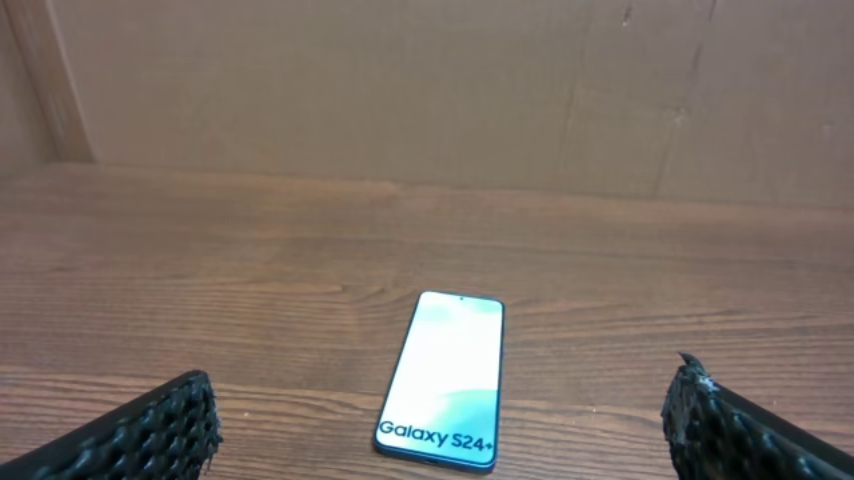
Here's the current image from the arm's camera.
Operator: The gripper should point straight at the phone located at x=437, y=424. How far must it move in each in-plane direction (centimetres)?
Robot: 0.6 centimeters to the right, then 15.0 centimeters down
Operator: Along the approach direction, how far is the phone past the fingertips (centimetres)?
Robot: approx. 12.2 centimeters
